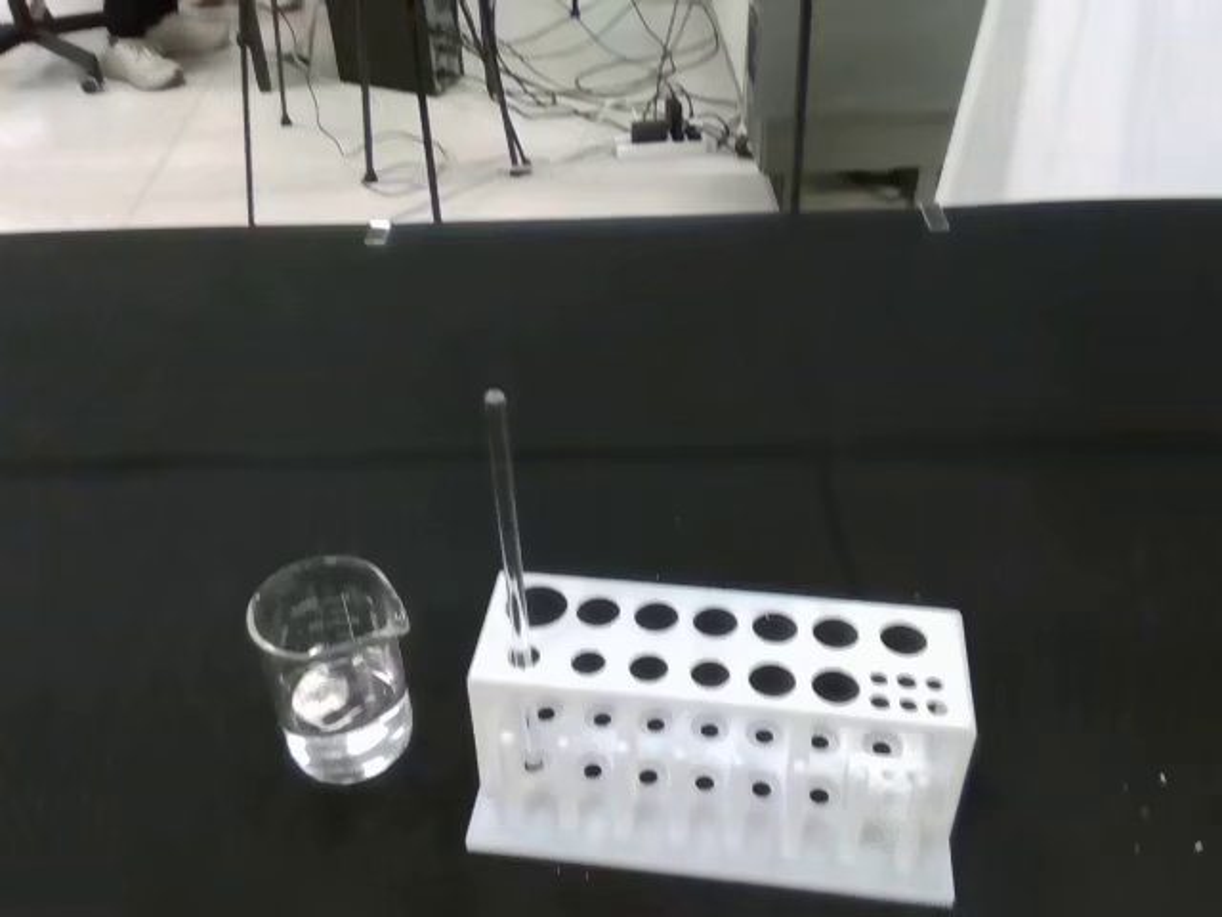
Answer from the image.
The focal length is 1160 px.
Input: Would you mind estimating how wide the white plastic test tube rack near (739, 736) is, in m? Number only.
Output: 0.134
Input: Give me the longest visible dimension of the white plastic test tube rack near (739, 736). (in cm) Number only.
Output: 22.5
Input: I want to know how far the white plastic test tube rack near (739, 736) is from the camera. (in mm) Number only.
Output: 531
